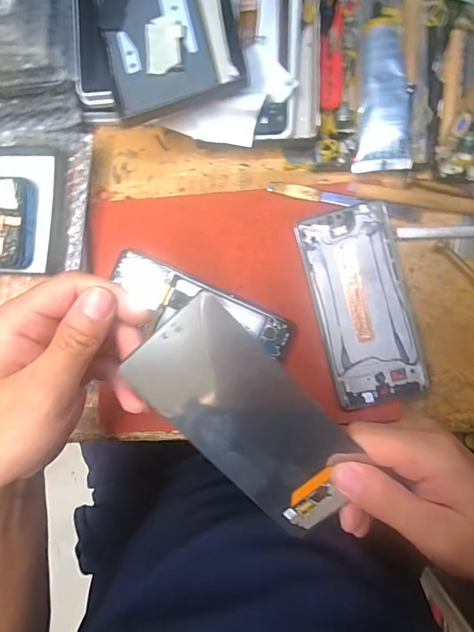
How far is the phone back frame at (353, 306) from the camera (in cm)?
30.6
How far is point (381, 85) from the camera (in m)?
0.289
